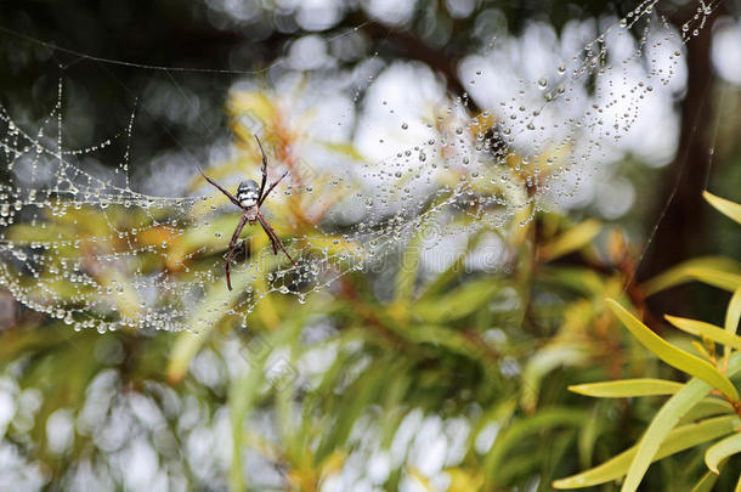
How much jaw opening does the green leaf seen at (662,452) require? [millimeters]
8mm.

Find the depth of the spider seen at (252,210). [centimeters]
42.1cm.

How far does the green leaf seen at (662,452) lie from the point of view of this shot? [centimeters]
37.0cm.

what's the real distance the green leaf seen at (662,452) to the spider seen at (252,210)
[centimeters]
17.4cm.

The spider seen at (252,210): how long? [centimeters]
5.7cm.

